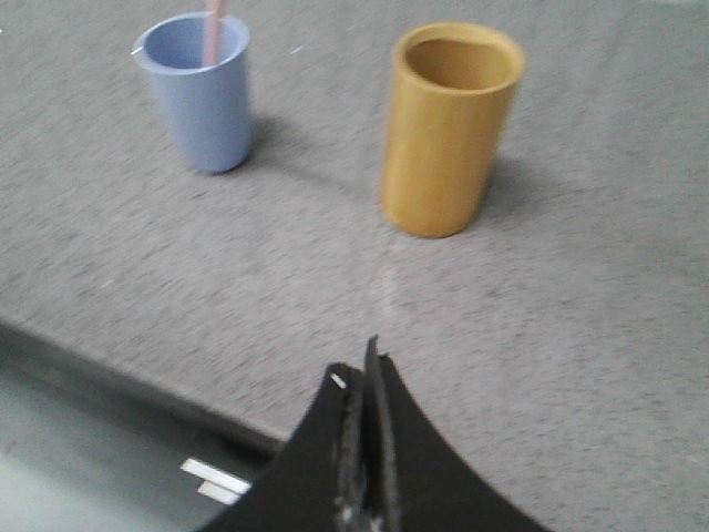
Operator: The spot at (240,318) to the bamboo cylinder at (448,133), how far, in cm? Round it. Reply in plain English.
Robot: The real-world distance between the spot at (240,318) and the bamboo cylinder at (448,133) is approximately 19 cm.
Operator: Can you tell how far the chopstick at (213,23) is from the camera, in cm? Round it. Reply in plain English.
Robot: Seen from the camera, the chopstick at (213,23) lies at a depth of 35 cm.
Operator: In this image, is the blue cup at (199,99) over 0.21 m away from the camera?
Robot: Yes.
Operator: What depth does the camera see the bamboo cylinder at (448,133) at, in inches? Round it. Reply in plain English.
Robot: The bamboo cylinder at (448,133) appears at a camera distance of 14 in.
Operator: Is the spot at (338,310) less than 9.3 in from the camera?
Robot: No.
